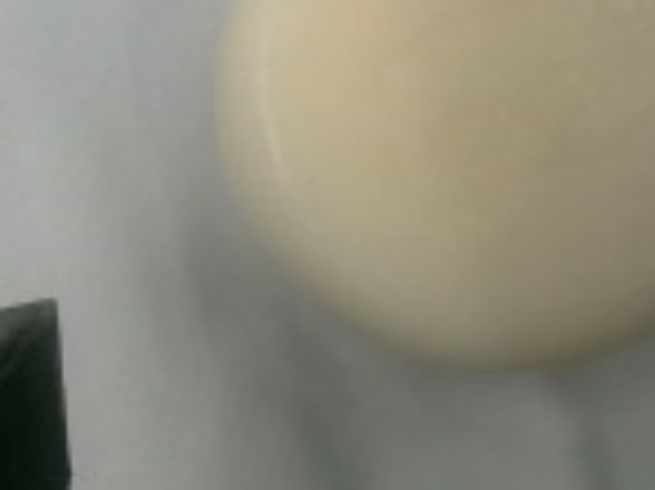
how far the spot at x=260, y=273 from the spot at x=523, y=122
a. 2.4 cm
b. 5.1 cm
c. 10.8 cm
b
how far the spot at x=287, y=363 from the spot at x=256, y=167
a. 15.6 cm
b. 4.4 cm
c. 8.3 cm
b
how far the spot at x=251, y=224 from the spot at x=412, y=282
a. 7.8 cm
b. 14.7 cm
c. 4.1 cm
c
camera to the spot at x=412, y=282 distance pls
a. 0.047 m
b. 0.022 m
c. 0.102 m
c
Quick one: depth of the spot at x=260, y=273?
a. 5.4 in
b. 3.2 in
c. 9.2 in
a
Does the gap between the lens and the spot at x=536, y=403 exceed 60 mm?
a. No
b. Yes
b
